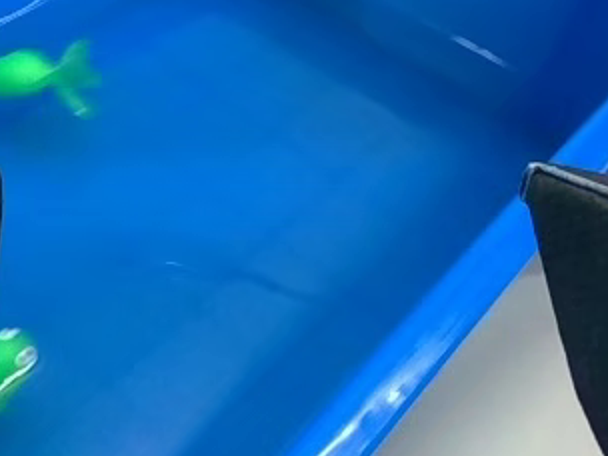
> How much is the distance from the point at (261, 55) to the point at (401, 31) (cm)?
approximately 4.9 cm
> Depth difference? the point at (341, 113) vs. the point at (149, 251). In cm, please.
approximately 5.2 cm
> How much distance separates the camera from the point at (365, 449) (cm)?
approximately 11.8 cm
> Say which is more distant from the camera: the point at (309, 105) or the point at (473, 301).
the point at (309, 105)
